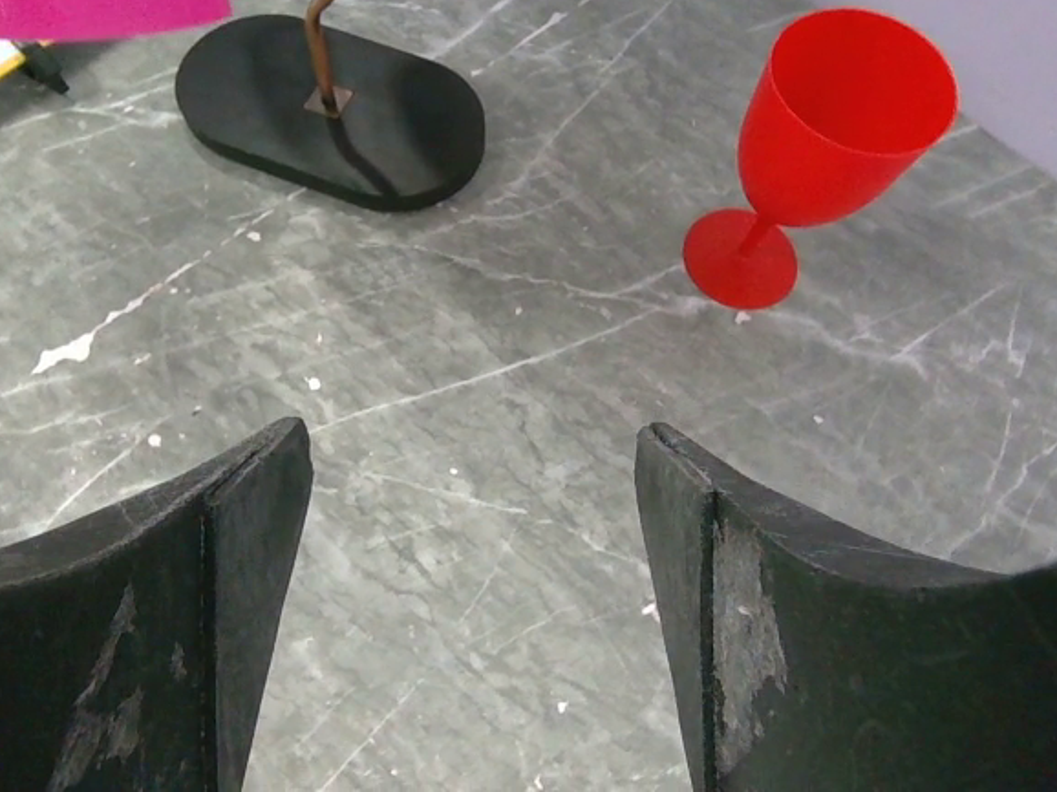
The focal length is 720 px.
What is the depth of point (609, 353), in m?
0.440
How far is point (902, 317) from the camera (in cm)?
45.7
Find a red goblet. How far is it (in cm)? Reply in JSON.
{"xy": [854, 97], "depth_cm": 35.8}
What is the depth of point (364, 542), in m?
0.391
